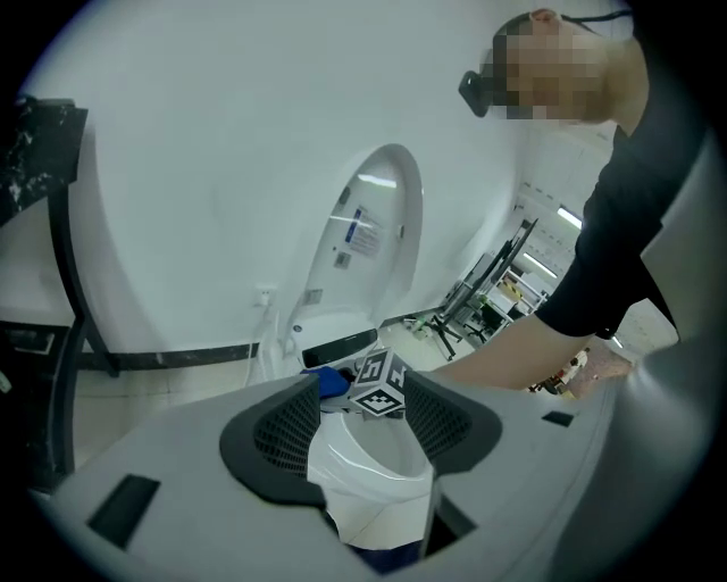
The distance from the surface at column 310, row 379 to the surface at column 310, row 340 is 33.0 centimetres.
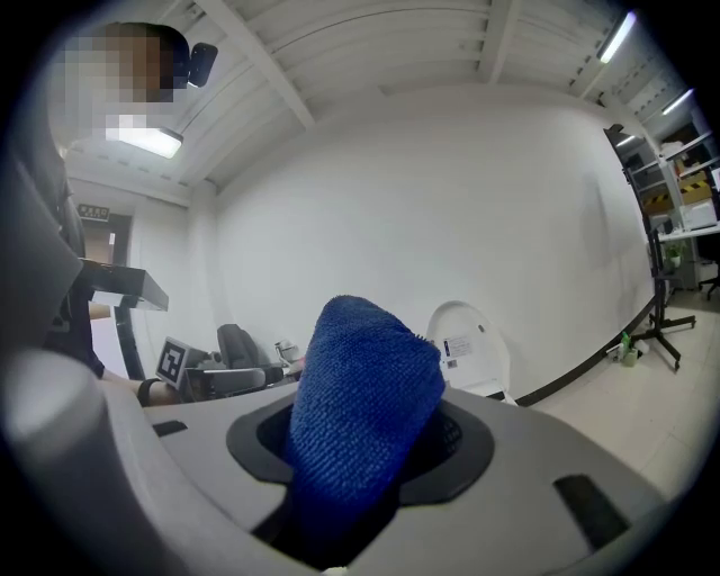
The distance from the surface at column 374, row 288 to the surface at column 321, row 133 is 134.7 centimetres.
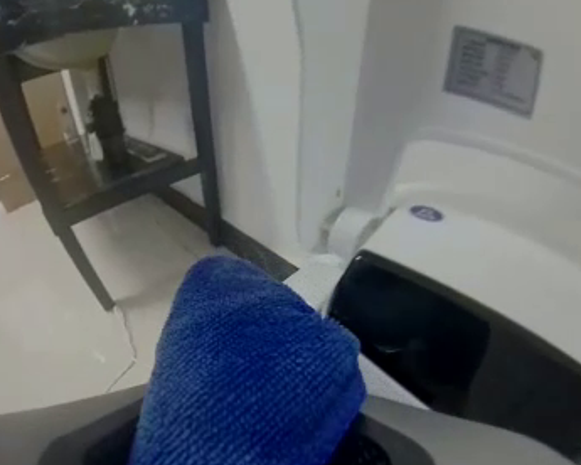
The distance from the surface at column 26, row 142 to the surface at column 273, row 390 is 64.7 centimetres.
